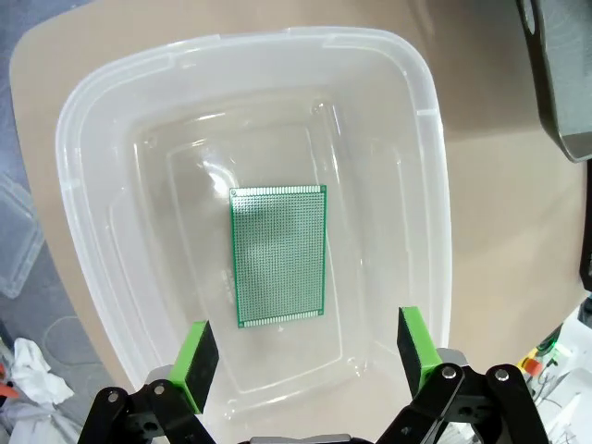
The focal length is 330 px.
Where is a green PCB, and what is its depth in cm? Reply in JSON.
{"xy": [278, 222], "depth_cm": 27.0}
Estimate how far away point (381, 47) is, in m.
0.168
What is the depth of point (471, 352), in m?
0.409
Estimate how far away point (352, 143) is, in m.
0.274
